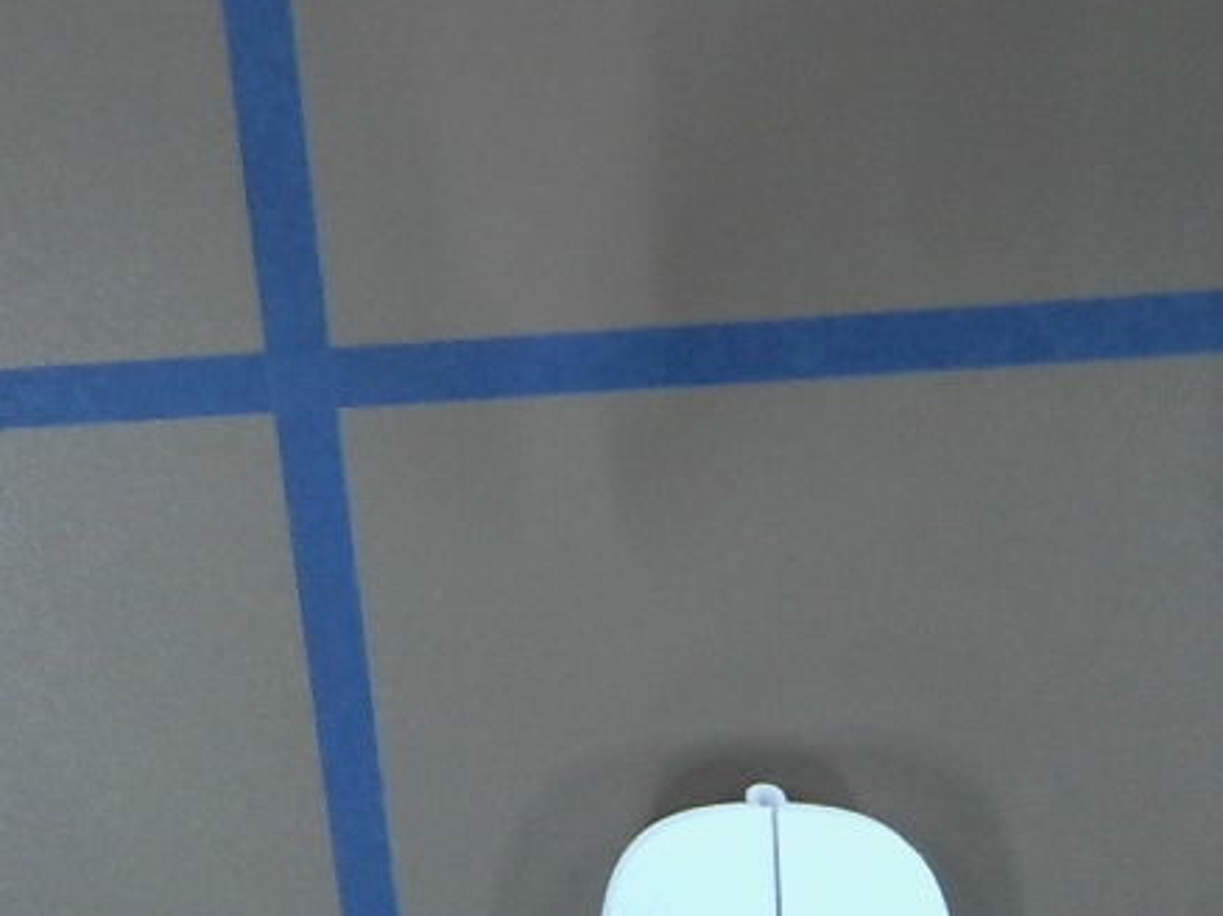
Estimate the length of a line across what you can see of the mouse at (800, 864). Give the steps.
Real size ≈ 4.9 cm
Edge pixels: (618, 864), (925, 864)
Apparent size = 925 − 618 = 307 px
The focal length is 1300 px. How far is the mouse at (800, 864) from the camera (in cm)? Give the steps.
Depth = focal length × real size ÷ apparent size = 1300 × 4.9 ÷ 307 = 20.7 cm
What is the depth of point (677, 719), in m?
0.220
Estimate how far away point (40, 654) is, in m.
0.221
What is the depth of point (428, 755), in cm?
22.4
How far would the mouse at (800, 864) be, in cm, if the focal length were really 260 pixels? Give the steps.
Depth = focal length × real size ÷ apparent size = 260 × 4.9 ÷ 307 = 4.1 cm
